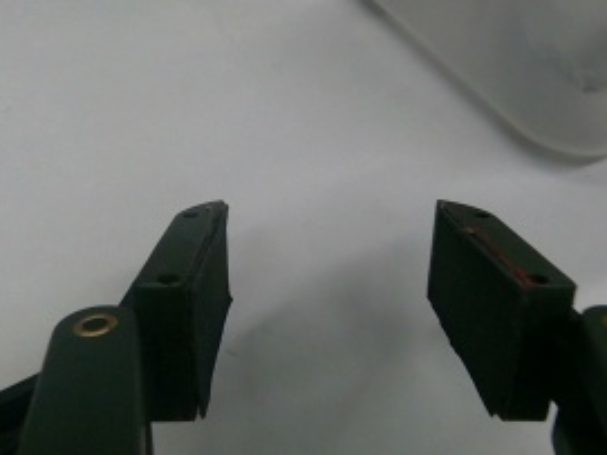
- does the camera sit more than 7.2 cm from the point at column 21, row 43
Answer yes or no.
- yes
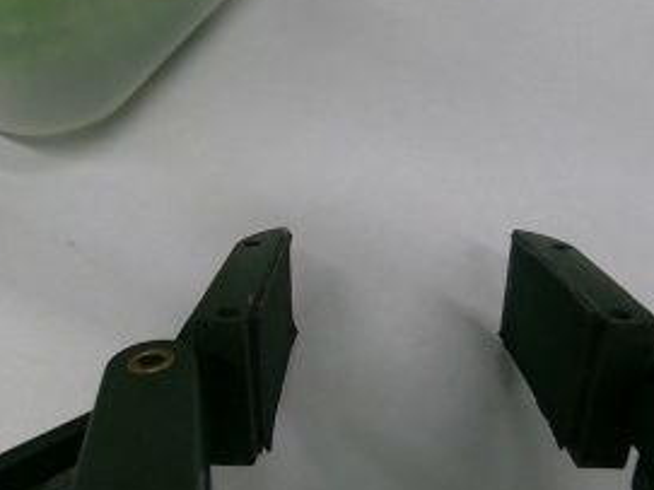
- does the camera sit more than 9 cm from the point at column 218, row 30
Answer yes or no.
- yes
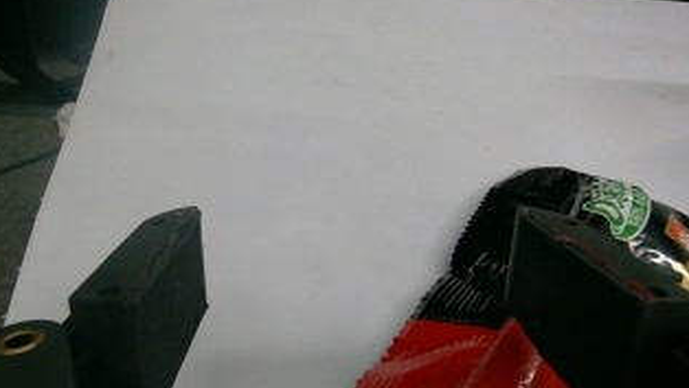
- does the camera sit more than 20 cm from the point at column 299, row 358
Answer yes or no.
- no
